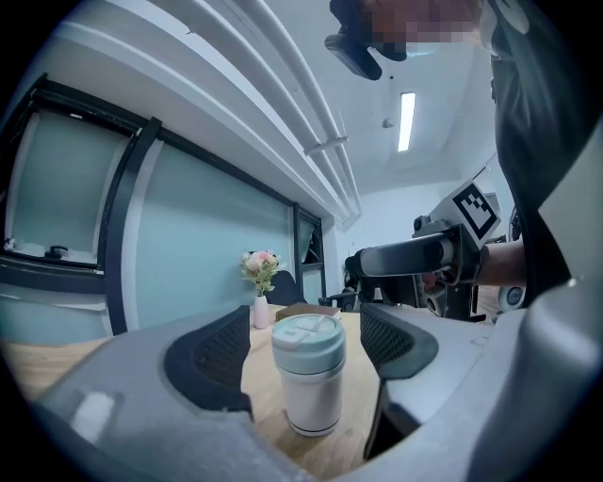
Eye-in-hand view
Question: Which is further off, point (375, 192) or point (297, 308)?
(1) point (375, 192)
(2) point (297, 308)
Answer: 1

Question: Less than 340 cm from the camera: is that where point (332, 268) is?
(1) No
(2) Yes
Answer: 2

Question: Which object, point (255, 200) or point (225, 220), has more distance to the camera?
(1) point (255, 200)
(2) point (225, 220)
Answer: 1

